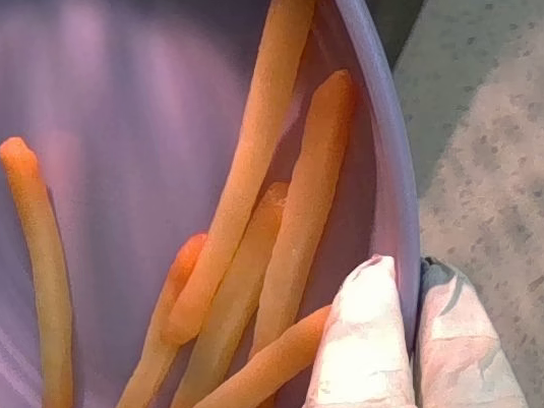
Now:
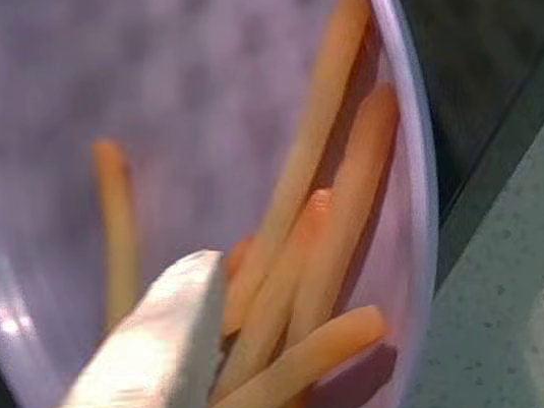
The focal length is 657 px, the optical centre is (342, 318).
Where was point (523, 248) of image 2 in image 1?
[422, 128]
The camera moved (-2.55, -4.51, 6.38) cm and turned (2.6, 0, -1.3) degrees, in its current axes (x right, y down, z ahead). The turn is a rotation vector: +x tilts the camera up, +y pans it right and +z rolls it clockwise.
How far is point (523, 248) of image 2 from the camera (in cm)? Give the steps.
Same point in image 1: (422, 128)
Lens distortion: small
With the camera's turn undone = (422, 128) rotated by (-2.6, 0, 1.3) degrees = (425, 162)
Shift in x = 425 − 523 = -98 px
Pixels from centre = 425 − 342 = 83 px
Depth = (focal length × move right − pixels from centre × move ahead) ÷ shift = (657 × (-2.55) − 83 × 6.38) ÷ (-98) = (-1675.35 − 529.54) ÷ (-98) = -2204.89 ÷ (-98) = 22.5 cm
